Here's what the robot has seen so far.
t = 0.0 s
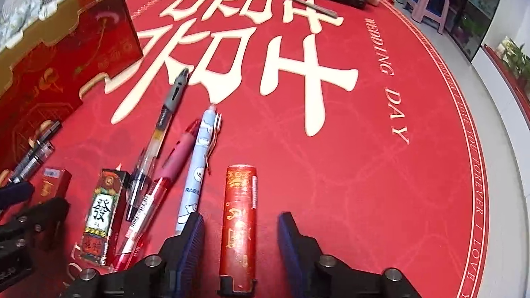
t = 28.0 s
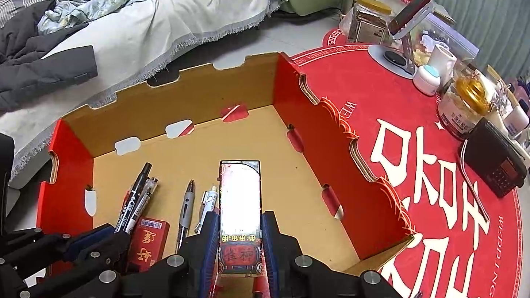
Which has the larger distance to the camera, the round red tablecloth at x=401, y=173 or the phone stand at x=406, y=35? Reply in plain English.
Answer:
The phone stand.
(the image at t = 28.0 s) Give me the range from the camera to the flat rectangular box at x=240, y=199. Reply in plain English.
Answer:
Roughly 12.2 centimetres from the viewpoint.
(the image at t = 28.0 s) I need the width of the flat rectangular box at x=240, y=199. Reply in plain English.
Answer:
The flat rectangular box at x=240, y=199: about 2.2 centimetres.
